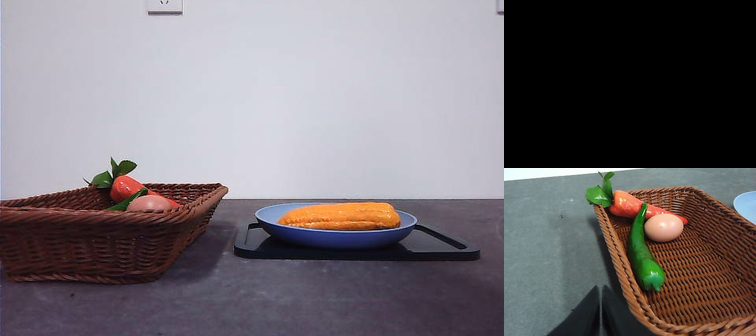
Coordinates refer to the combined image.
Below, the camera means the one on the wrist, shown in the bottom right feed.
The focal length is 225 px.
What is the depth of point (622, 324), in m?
0.082
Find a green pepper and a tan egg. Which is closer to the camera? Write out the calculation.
Green pepper: pixel (641, 252), depth ≈ 28.9 cm
Tan egg: pixel (664, 228), depth ≈ 33.7 cm
Depths: 28.9 < 33.7
Closer to the camera: green pepper
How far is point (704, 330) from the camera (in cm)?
16.8
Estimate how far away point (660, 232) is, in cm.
33.9
